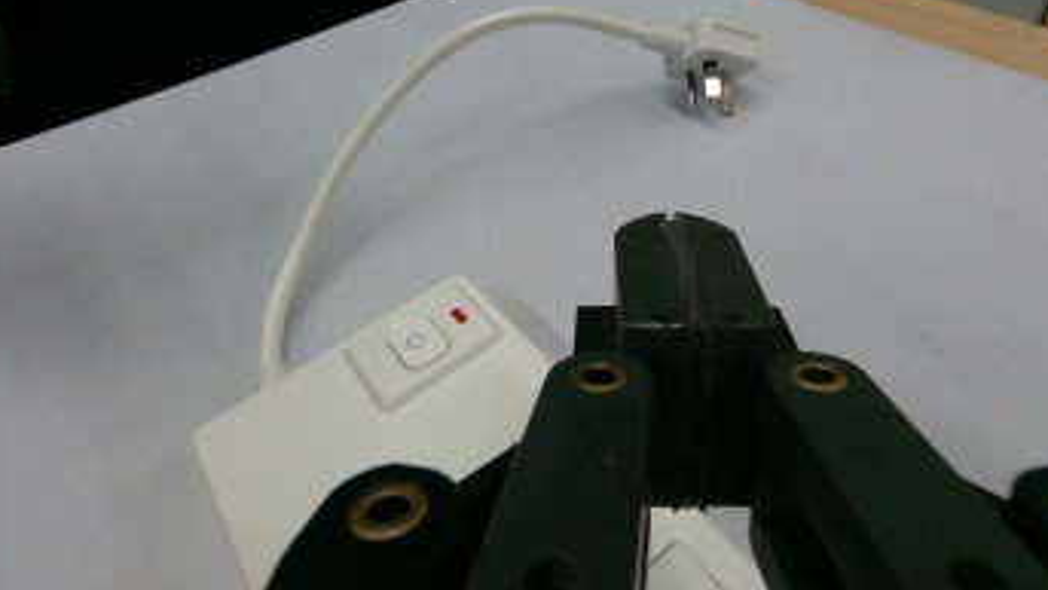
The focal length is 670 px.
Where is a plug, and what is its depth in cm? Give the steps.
Position in the image: (716, 56)
Edges: (688, 103), (729, 21)
Size in pixels = √((729 − 688)² + (103 − 21)²) = 92 px
True size ≈ 4.0 cm
Depth = focal length × true size / size in pixels = 670 × 4.0 / 92 = 29.1 cm
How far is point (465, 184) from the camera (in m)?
0.280
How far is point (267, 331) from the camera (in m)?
0.214
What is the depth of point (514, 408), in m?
0.170
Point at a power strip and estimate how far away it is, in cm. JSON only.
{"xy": [417, 395], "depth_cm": 17.5}
